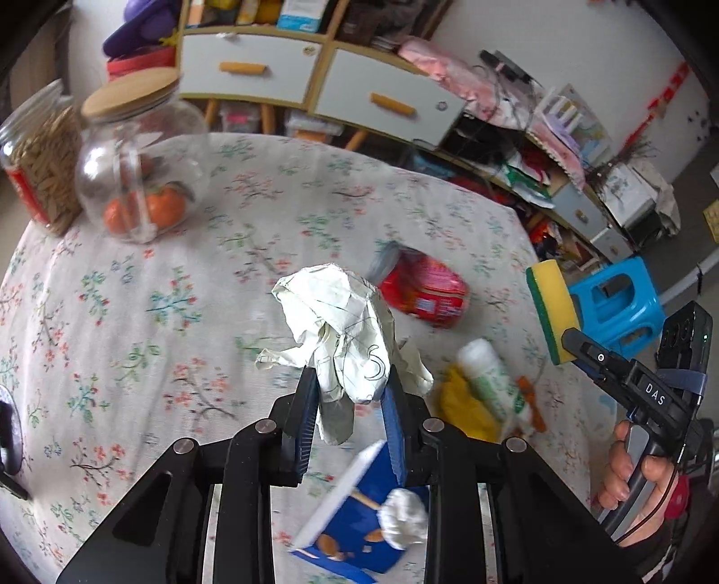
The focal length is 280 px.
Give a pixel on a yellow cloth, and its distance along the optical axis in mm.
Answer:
(462, 409), 189 mm

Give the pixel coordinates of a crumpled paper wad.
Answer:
[346, 328]

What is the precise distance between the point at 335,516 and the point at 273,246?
211mm

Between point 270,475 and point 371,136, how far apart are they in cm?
86.1

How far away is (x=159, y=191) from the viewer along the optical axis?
0.17 metres

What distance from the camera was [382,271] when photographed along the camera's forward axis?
21.5 cm

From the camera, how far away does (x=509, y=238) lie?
0.38 m

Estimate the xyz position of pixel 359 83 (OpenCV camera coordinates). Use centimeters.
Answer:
(1.9, -53.6, 51.9)

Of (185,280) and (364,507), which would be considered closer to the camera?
(364,507)

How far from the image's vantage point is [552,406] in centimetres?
26.0

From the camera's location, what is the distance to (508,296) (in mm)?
312

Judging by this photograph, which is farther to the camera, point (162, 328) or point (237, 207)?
point (237, 207)

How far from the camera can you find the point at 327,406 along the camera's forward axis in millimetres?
114

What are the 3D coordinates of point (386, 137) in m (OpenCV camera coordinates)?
(0.105, -0.503, 0.731)

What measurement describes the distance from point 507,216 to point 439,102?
39.8cm

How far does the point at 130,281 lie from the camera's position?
6.58 inches

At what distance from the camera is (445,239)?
31.4cm

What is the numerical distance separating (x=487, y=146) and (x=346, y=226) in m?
0.73

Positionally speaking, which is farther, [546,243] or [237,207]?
[546,243]
